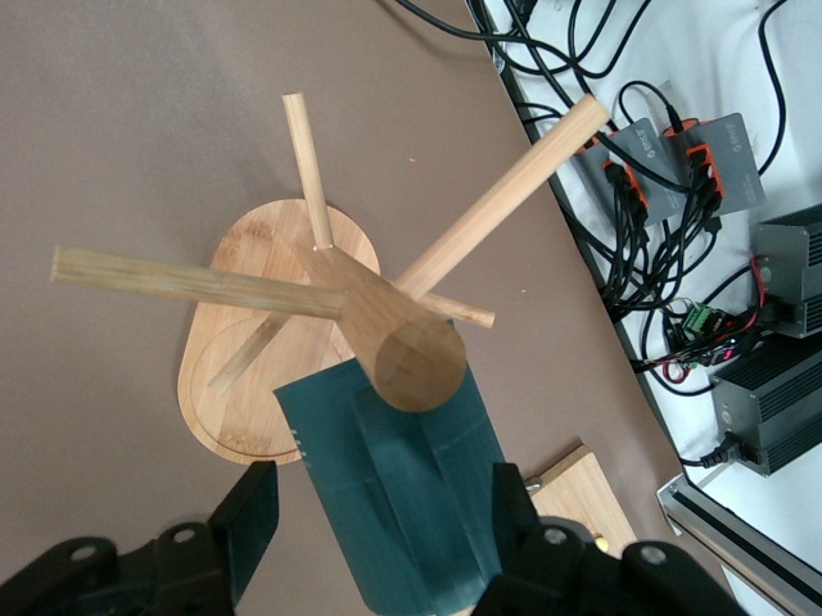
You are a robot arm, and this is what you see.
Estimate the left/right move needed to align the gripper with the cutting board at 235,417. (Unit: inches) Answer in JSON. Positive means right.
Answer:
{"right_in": -5.2}
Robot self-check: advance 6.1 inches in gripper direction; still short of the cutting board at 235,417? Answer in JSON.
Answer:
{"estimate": true}
